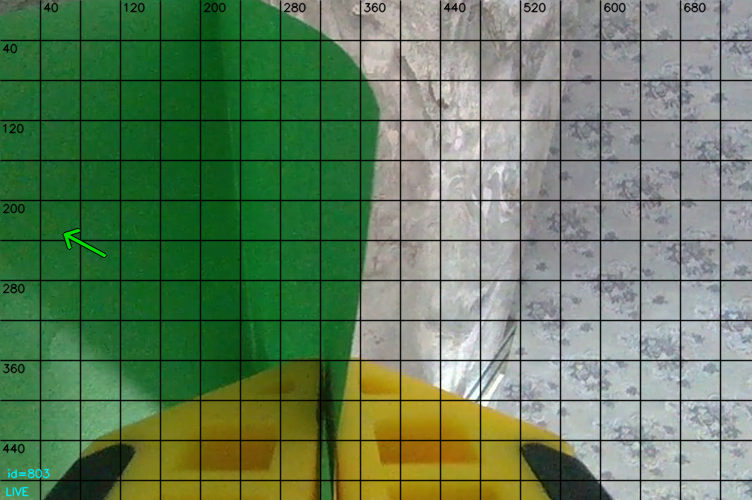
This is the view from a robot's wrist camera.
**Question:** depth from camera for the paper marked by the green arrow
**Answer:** 0.108 m

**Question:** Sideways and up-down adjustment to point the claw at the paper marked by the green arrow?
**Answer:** Left: 0.050 m; up: 0.015 m

